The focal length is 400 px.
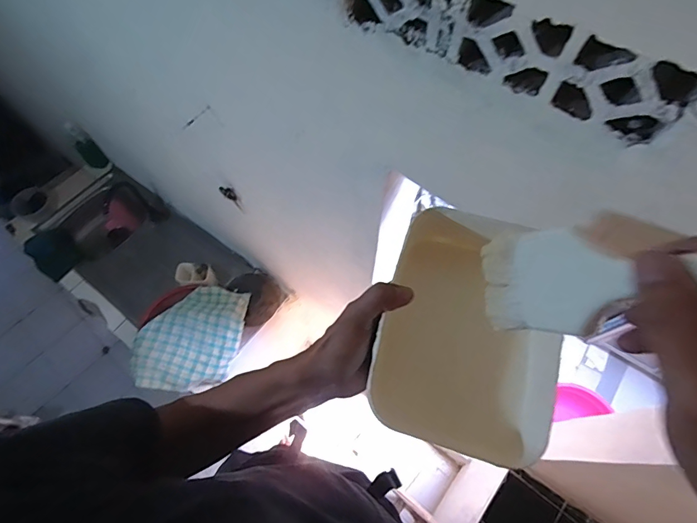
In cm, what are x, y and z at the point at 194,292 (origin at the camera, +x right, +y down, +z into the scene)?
(-57.4, 11.6, 145.2)

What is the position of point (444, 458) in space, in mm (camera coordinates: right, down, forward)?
(457, 944, 1946)

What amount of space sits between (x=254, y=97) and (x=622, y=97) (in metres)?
1.529

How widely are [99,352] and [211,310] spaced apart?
126.6cm

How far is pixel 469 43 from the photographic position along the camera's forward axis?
1.381 feet

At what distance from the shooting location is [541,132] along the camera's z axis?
43.2cm

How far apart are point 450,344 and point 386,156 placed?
4.264 feet

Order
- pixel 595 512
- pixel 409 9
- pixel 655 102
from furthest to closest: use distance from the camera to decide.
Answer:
pixel 595 512 > pixel 409 9 > pixel 655 102

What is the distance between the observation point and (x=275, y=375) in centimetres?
37.2

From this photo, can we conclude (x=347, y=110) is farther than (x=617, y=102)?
Yes

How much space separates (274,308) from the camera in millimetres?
1566

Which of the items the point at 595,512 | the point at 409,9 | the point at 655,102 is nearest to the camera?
the point at 655,102

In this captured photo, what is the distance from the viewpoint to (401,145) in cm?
149.4

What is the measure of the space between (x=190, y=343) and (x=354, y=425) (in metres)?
0.872

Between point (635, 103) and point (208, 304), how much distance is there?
1354 mm

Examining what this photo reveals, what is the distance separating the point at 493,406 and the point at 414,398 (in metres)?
0.070

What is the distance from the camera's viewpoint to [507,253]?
0.279m

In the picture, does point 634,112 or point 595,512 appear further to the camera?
point 595,512

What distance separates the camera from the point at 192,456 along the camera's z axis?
0.386m

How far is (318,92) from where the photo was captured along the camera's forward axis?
1.468 meters

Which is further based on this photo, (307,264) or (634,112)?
(307,264)

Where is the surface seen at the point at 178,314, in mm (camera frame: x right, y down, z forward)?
(-606, 190, 1386)

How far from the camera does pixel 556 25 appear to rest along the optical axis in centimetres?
35.6
